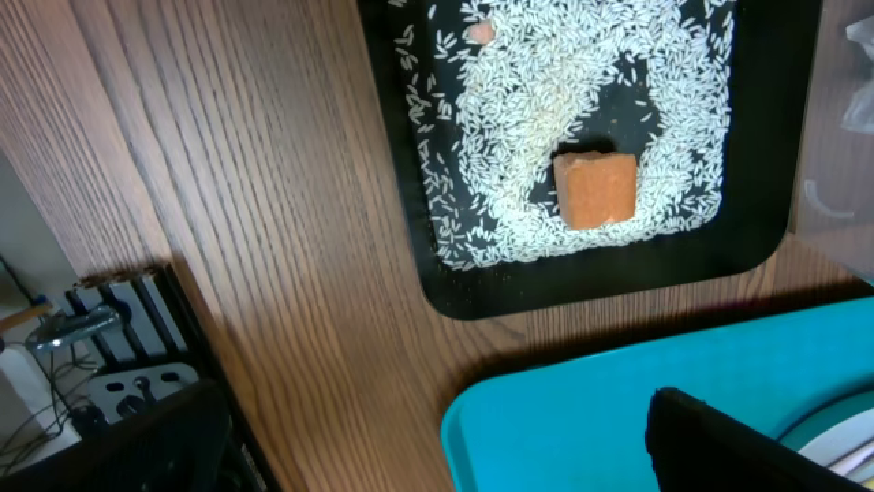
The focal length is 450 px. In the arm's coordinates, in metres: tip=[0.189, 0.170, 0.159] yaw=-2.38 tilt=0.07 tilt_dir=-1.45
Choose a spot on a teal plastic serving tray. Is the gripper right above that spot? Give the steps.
Teal plastic serving tray: pixel (544, 425)
Spot straight below the gripper: (424, 192)
Offset right in the picture: about 0.086 m
Offset up in the picture: about -0.176 m
Picture right, in the arm's axes = (cos(yaw), sin(yaw)) = (cos(-2.38), sin(-2.38)) = (-0.724, -0.690)
Picture up, in the arm's axes = (-sin(yaw), cos(yaw)) = (0.690, -0.724)
Move = offset right * picture right + offset up * picture up = 0.086 * (-0.724, -0.690) + (-0.176) * (0.690, -0.724) = (-0.184, 0.068) m
Goal = tip + move = (0.189, 0.170) + (-0.184, 0.068) = (0.005, 0.238) m
Length of the move = sqrt((-0.184)^2 + 0.068^2) = 0.196 m
Lined up (within 0.02 m)? 0.196 >= 0.02, so no
